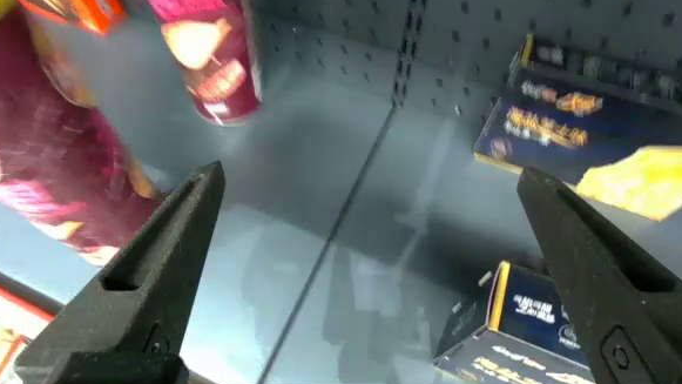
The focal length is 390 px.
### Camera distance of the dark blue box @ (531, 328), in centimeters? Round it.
Depth: 17 cm.

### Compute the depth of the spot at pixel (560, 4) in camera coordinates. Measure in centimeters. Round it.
The spot at pixel (560, 4) sits about 25 cm away.

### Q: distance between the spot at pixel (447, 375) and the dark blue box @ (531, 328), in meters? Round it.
I'd say 0.11 m.

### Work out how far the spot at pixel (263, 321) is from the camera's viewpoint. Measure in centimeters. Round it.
Roughly 27 cm.

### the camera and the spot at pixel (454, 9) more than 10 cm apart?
Yes

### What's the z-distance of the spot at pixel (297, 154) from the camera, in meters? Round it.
Somewhere near 0.35 m.

